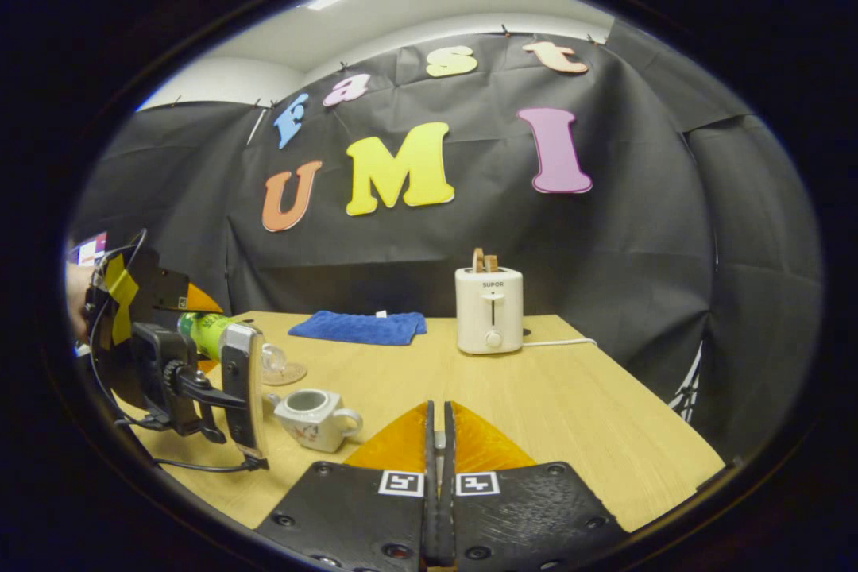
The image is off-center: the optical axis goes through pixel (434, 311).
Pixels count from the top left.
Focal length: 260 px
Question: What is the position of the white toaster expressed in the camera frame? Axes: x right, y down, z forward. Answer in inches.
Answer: 3.6, 0.8, 18.0

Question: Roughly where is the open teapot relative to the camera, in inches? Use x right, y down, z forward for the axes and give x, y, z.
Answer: -4.4, 4.3, 7.7

